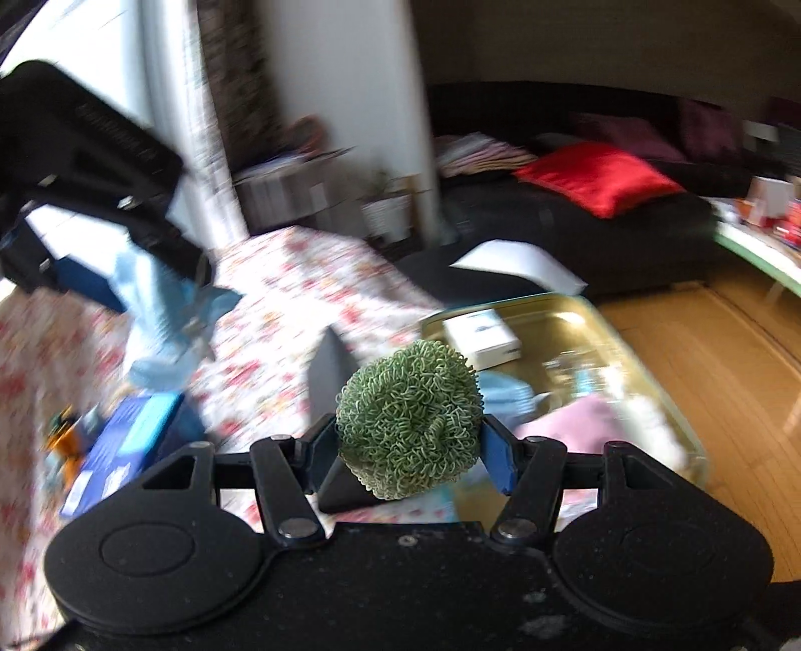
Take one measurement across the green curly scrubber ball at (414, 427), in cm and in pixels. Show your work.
True size ≈ 4.6 cm
Endpoints: (380, 358), (442, 483)
Apparent size = √((442 - 380)² + (483 - 358)²) = 140 px
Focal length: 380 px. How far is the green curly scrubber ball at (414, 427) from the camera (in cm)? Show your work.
Distance from the camera = focal length × true size / apparent size = 380 × 4.6 / 140 = 12.5 cm
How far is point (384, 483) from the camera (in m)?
0.113
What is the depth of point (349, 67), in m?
0.988
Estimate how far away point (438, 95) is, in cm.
184.2
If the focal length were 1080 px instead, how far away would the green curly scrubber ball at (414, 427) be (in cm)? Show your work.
Distance from the camera = focal length × true size / apparent size = 1080 × 4.6 / 140 = 35.5 cm
